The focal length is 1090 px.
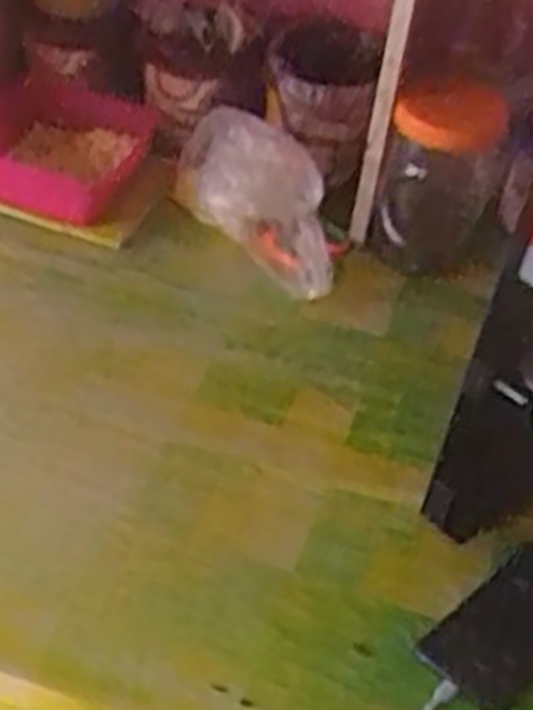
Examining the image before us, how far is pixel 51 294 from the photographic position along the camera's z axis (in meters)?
1.036

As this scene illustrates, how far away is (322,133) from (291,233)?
0.136 metres

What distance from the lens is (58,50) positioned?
3.885 ft

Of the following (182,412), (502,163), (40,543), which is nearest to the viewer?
(40,543)

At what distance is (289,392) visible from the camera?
94.8 cm

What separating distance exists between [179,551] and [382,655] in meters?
0.165

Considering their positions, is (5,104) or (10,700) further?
(5,104)

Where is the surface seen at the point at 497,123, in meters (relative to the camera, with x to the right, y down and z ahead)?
(0.196, -0.195, 1.001)

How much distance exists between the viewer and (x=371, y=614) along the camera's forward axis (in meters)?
0.779

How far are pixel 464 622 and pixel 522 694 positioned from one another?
6.6 centimetres

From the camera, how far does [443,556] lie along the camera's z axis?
83.1 centimetres

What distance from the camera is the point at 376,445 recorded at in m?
0.918

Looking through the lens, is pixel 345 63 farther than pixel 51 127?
No

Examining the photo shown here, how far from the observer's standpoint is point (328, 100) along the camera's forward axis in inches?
43.59

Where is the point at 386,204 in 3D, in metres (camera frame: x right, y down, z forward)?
(0.111, -0.139, 1.073)

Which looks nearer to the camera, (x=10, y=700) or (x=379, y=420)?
(x=10, y=700)

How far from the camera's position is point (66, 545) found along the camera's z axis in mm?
794

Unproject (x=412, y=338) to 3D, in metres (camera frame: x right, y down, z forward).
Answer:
(0.131, -0.013, 1.021)

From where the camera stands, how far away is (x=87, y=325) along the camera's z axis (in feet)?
3.278

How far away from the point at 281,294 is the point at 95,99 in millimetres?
319

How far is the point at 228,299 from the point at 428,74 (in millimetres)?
257

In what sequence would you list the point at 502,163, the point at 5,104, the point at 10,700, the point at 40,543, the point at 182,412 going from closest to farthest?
the point at 10,700
the point at 40,543
the point at 182,412
the point at 502,163
the point at 5,104

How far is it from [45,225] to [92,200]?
0.175 feet
